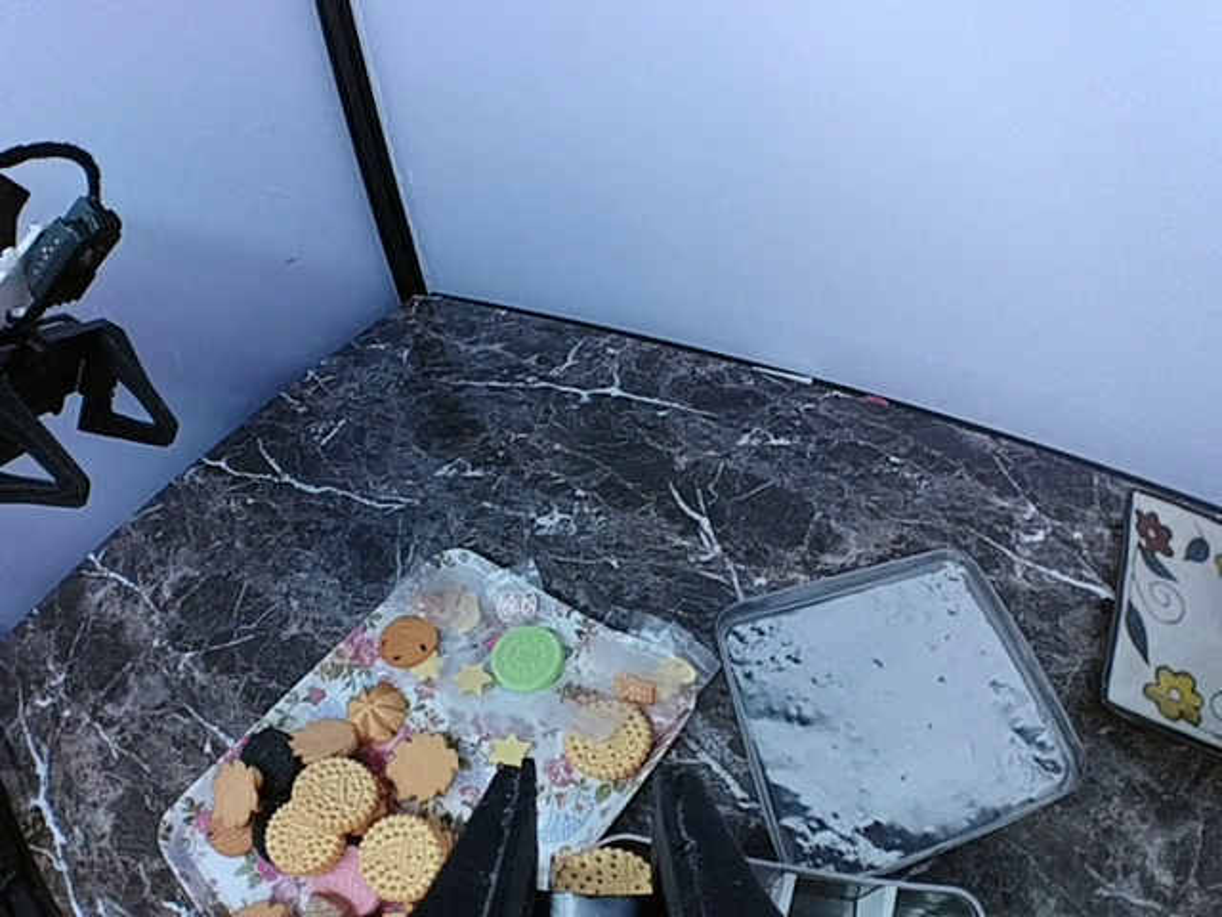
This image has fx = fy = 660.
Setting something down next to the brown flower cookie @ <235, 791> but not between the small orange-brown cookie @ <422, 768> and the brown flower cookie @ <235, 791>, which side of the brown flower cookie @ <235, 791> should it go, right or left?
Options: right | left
left
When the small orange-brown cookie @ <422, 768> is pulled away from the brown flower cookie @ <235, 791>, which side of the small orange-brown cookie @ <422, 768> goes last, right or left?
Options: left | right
left
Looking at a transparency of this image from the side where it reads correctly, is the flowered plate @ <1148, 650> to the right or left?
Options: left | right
right
